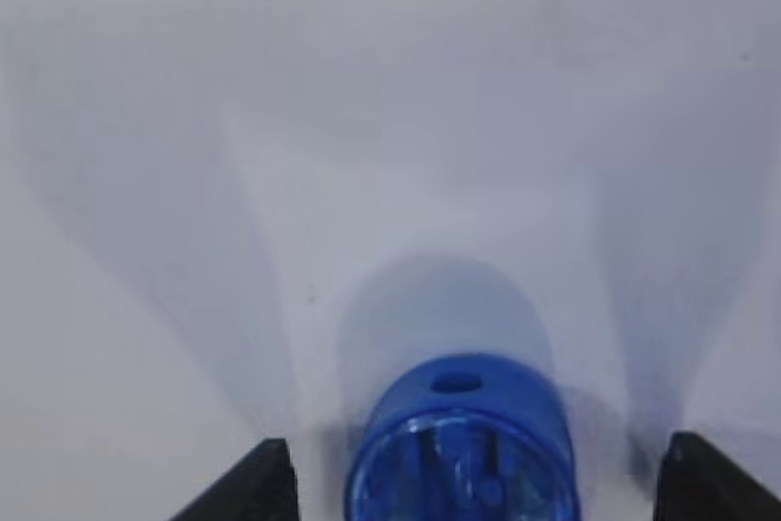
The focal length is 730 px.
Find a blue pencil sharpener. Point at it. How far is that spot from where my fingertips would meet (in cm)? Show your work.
Where the fingertips would meet: at (471, 456), depth ≈ 12.1 cm
Blue pencil sharpener: at (461, 499), depth ≈ 11.1 cm
Forward = object depth - fingertip depth = 11.1 - 12.1 = -1.0 cm
Right of the fingertips ≈ -0.1 cm
Down from the fingertips ≈ 0.4 cm
Total distance = √(forward² + right² + down²) = √((-1.0)² + (-0.1)² + 0.4²) = 1.1 cm
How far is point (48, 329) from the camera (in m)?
0.124
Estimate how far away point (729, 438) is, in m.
0.121
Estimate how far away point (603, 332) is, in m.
0.117
